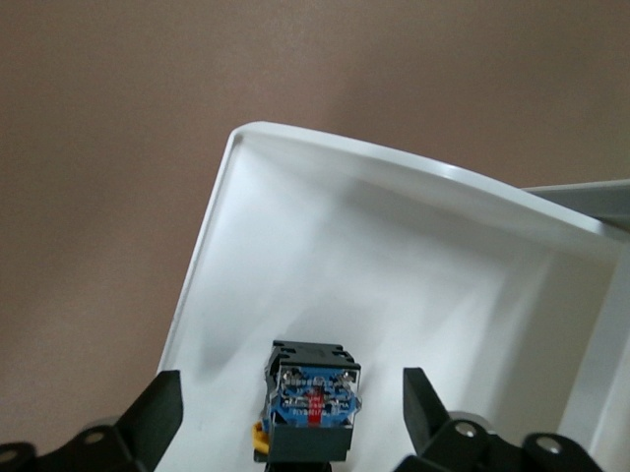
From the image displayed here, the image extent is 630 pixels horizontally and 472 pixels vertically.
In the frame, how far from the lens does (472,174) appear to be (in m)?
0.119

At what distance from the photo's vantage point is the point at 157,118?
28.7 cm

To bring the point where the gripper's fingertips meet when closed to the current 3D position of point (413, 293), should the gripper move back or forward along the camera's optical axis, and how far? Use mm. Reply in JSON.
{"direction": "forward", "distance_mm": 22}

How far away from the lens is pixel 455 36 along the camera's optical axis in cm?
32.7

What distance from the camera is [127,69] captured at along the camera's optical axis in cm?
28.0

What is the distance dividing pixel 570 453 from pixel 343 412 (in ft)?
0.267

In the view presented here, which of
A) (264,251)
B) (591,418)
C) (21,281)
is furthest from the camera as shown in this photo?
(21,281)

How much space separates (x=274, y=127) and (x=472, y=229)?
10.2 centimetres

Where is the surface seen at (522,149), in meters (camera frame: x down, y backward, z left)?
(-0.081, -0.351, -0.190)

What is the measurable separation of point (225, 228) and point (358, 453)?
0.433 feet

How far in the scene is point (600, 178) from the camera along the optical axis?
372 millimetres

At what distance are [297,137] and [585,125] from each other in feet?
1.178

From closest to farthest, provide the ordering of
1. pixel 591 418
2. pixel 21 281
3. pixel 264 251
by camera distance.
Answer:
pixel 591 418 < pixel 264 251 < pixel 21 281

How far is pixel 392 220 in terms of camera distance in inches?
6.85

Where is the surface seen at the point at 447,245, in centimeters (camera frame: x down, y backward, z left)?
(0.4, -18.0, -6.1)

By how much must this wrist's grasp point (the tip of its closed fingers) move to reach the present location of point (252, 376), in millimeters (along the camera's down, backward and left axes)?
(5, -13, 19)

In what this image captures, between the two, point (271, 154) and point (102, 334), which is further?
point (102, 334)

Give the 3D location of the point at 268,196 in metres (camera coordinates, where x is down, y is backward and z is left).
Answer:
(-0.018, -0.165, 0.021)

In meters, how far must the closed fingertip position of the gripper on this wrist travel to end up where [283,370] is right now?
0.018

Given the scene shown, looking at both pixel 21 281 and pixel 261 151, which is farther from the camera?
pixel 21 281

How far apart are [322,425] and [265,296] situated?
0.059 meters

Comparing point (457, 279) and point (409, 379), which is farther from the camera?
point (457, 279)

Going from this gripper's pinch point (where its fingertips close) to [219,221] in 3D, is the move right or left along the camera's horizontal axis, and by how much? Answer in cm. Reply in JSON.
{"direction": "left", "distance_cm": 3.2}

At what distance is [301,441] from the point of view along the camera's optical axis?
0.151 meters

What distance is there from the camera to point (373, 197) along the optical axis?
0.551 ft

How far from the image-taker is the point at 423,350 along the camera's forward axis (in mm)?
190

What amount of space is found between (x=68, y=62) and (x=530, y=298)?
33.2 cm
